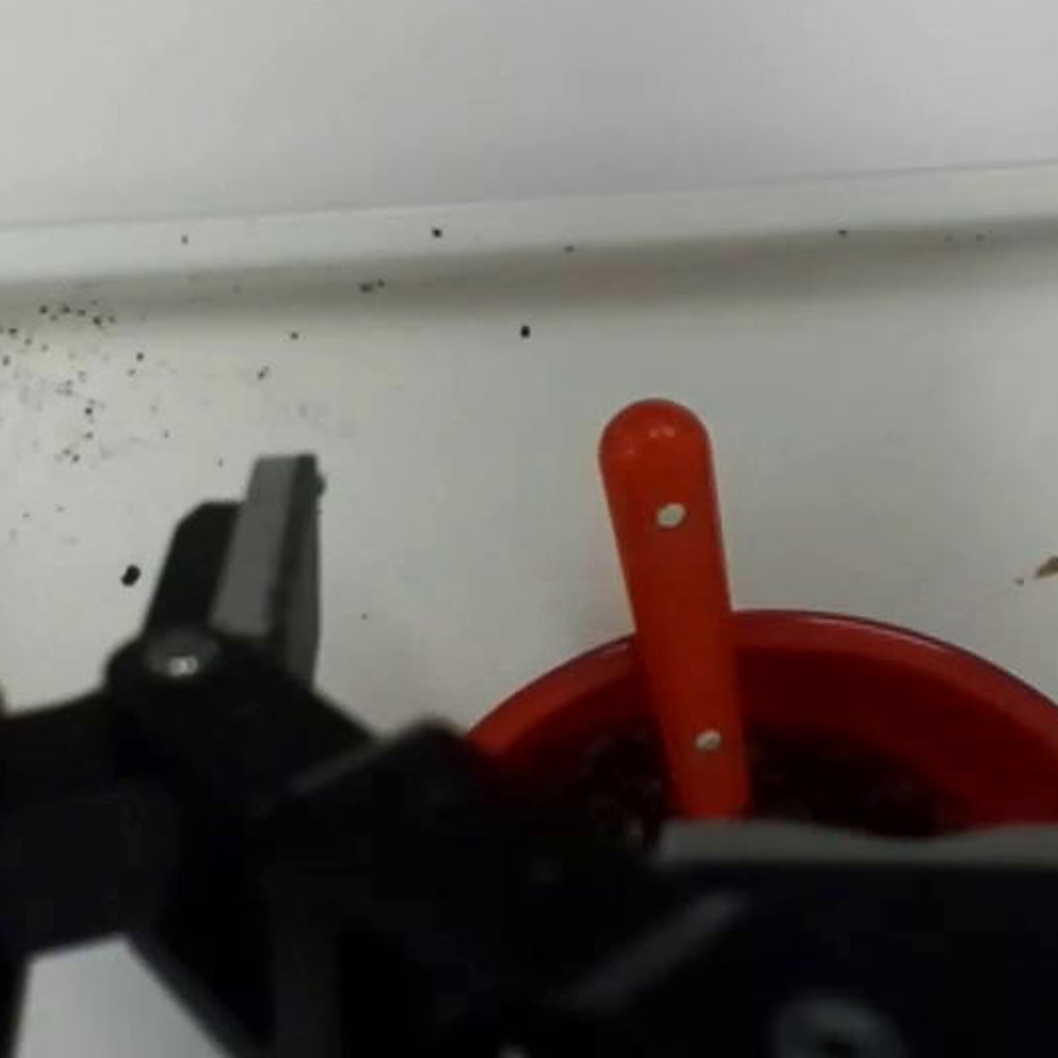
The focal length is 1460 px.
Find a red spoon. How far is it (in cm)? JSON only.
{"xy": [661, 484], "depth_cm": 22.5}
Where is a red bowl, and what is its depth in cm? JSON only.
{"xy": [856, 677], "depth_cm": 26.5}
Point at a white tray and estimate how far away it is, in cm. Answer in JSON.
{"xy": [943, 339], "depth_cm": 31.6}
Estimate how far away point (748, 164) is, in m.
0.32
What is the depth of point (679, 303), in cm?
31.5
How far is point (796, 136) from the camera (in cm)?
32.1
